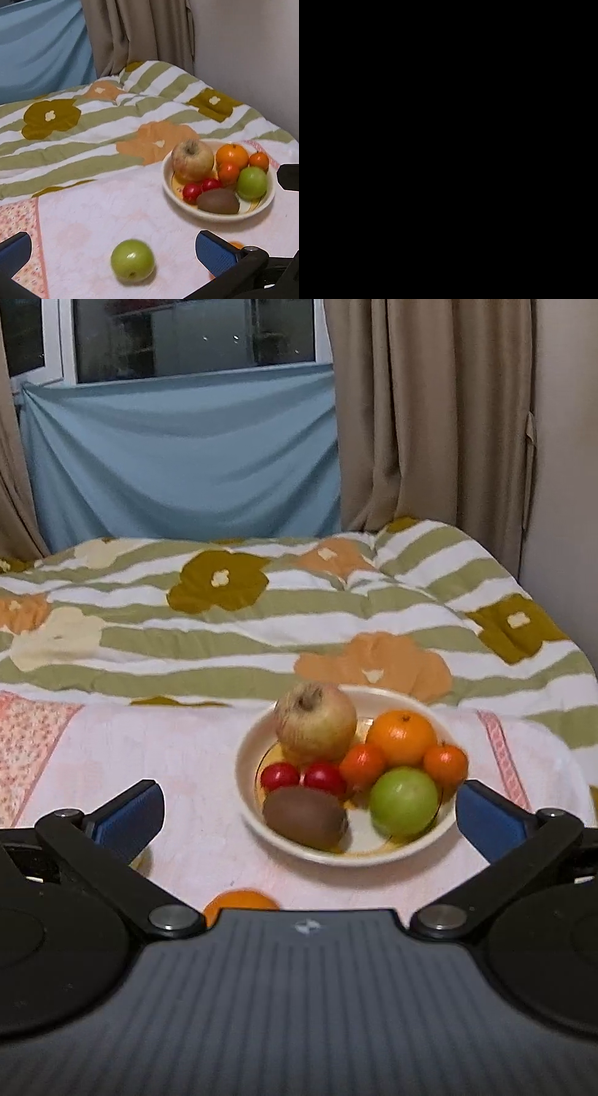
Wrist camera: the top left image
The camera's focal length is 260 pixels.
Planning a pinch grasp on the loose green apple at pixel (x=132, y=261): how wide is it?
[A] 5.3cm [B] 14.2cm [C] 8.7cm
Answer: A
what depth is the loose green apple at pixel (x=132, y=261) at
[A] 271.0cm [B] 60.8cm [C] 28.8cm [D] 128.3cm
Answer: C
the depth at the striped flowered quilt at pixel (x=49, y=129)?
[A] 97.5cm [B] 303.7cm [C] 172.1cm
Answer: A
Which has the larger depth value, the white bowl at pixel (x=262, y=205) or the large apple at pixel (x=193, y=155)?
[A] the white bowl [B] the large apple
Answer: B
